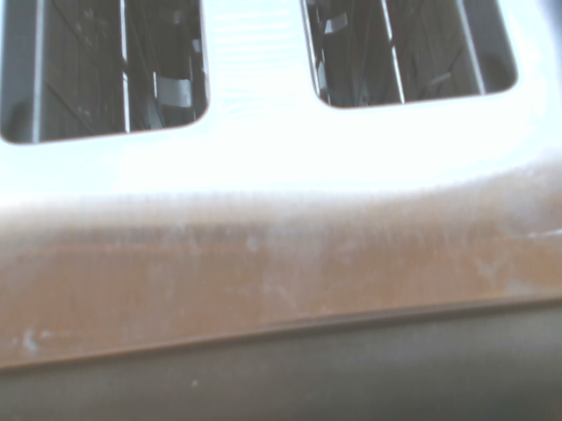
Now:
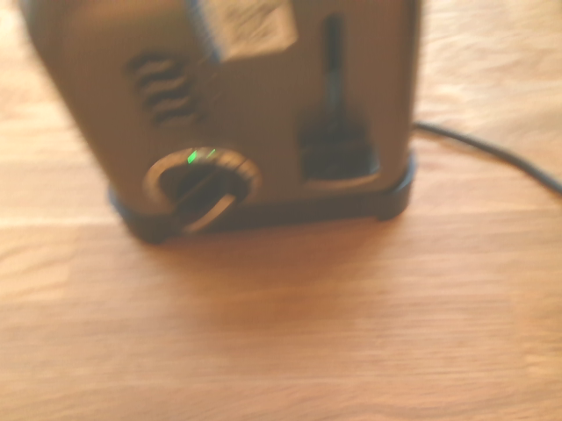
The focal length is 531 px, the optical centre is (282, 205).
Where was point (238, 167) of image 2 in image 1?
out of view
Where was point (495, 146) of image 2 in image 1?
out of view
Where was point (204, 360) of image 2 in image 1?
out of view
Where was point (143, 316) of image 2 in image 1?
out of view
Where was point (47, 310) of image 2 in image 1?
out of view
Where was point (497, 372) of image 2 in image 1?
out of view
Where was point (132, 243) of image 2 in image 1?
out of view
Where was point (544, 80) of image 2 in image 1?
out of view
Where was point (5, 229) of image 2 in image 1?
out of view
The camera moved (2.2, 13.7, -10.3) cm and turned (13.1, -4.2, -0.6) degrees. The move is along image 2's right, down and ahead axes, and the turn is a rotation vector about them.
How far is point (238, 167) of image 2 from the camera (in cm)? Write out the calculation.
Same point in image 1: out of view, so can't triangulate
Estimated depth: about 26.2 cm
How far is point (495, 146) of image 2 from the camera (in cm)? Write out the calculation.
Same point in image 1: out of view, so can't triangulate
Estimated depth: about 34.0 cm
